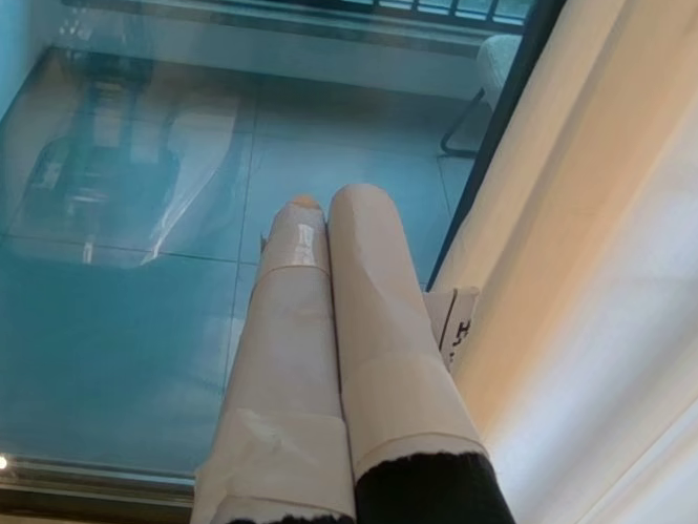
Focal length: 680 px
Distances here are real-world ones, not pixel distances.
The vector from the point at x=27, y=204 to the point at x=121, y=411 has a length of 391 mm.
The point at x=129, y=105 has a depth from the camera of 652 mm.
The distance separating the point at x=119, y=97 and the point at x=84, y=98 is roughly 36 mm.
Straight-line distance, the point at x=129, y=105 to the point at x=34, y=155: 131 mm.
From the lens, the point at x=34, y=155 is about 689 mm away.
